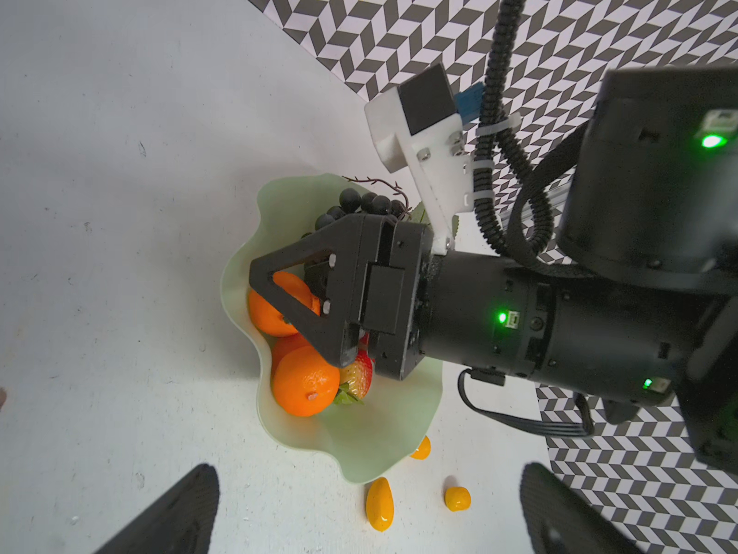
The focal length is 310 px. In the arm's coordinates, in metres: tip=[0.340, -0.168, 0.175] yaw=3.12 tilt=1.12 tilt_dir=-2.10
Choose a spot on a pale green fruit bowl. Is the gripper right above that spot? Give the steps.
Pale green fruit bowl: pixel (384, 431)
Spot straight below the gripper: (182, 459)
Offset right in the picture ≈ 0.143 m
Offset up in the picture ≈ 0.018 m
Picture right, in the arm's axes = (cos(yaw), sin(yaw)) = (cos(3.12), sin(3.12)) = (-1.000, 0.022)
Picture up, in the arm's axes = (-sin(yaw), cos(yaw)) = (-0.022, -1.000)
Move = offset right · picture right + offset up · picture up = 0.143 · (-1.000, 0.022) + 0.018 · (-0.022, -1.000) = (-0.143, -0.015) m
New position = tip + move = (0.340, -0.168) + (-0.143, -0.015) = (0.197, -0.183) m
Distance to move = √((-0.143)² + (-0.015)²) = 0.144 m
Lined up (within 0.02 m)? 0.144 ≥ 0.02, so no
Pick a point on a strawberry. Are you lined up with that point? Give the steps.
Strawberry: pixel (359, 376)
Spot straight below the gripper: (182, 459)
Offset right in the picture ≈ 0.116 m
Offset up in the picture ≈ 0.058 m
Picture right, in the arm's axes = (cos(yaw), sin(yaw)) = (cos(3.12), sin(3.12)) = (-1.000, 0.022)
Picture up, in the arm's axes = (-sin(yaw), cos(yaw)) = (-0.022, -1.000)
Move = offset right · picture right + offset up · picture up = 0.116 · (-1.000, 0.022) + 0.058 · (-0.022, -1.000) = (-0.117, -0.055) m
New position = tip + move = (0.340, -0.168) + (-0.117, -0.055) = (0.223, -0.223) m
Distance to move = √((-0.117)² + (-0.055)²) = 0.129 m
Lined up (within 0.02 m)? 0.129 ≥ 0.02, so no
